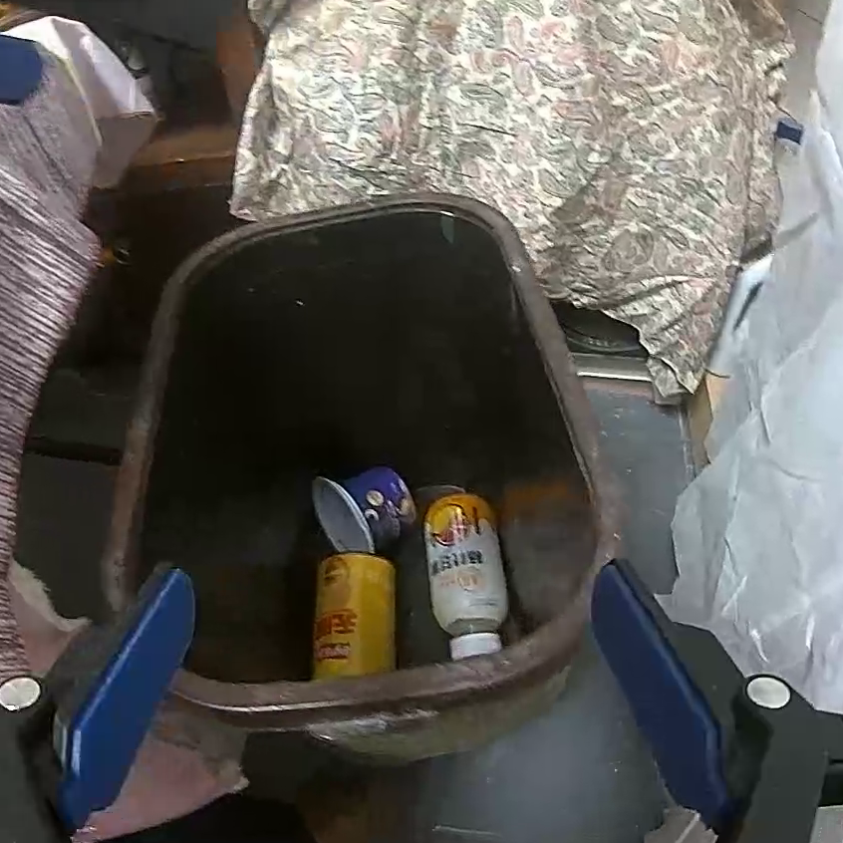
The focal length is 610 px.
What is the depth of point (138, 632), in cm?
8.8
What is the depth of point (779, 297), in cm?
44.1
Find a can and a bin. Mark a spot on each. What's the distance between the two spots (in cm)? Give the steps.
Can: at (355, 631), depth ≈ 44.3 cm
Bin: at (328, 343), depth ≈ 44.4 cm
Difference in the image plane ≈ 21.7 cm
Depth difference = 44.4 - 44.3 = 0.1 cm
Straight-line distance = √(difference in the image plane² + depth difference²) = √(21.7² + 0.1²) = 21.7 cm
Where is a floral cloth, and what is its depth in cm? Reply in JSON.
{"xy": [504, 15], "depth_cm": 49.6}
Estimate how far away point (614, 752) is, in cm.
56.7
